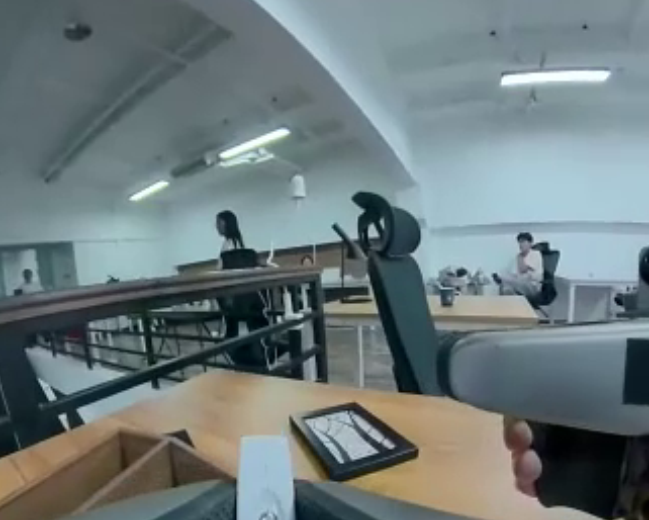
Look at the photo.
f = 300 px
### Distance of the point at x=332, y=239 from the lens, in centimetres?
586.1 cm

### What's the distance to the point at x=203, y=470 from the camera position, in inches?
7.1 in

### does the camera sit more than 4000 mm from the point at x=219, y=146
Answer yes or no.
Yes

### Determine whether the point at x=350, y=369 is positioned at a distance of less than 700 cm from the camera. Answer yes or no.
Yes

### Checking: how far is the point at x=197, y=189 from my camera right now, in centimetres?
637.6 cm

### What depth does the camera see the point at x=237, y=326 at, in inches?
83.9 in

